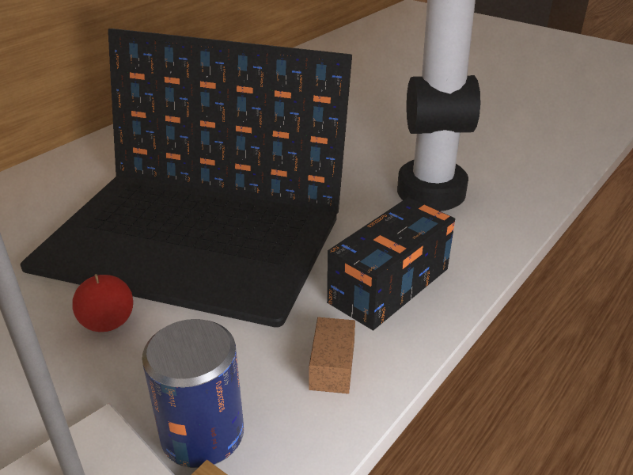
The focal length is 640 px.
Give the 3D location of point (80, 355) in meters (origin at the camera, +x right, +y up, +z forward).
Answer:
(-0.241, -0.121, 0.656)

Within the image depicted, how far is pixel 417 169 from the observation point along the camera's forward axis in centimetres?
87.2

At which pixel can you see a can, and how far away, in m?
(195,391), 0.491 m

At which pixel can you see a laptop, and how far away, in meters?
(212, 176), 0.883 meters

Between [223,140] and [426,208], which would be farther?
[223,140]

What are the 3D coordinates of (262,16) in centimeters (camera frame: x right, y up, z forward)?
(-10.8, 44.2, 128.8)

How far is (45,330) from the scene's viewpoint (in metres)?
0.686

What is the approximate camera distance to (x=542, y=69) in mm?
1295

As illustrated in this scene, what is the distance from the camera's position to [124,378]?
24.86 inches

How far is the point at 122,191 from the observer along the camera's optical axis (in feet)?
2.929

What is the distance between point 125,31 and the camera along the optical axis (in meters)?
0.844

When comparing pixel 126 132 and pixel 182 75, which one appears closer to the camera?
pixel 182 75

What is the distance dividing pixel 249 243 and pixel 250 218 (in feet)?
0.183

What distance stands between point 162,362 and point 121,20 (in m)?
0.722

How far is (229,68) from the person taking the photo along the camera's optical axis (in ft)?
2.693

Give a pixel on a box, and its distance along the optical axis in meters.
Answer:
(388, 261), 0.661 meters

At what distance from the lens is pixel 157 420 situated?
533mm

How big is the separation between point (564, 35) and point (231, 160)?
3.188 ft

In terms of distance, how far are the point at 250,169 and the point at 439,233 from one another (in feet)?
0.932

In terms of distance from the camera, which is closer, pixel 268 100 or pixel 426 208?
pixel 426 208
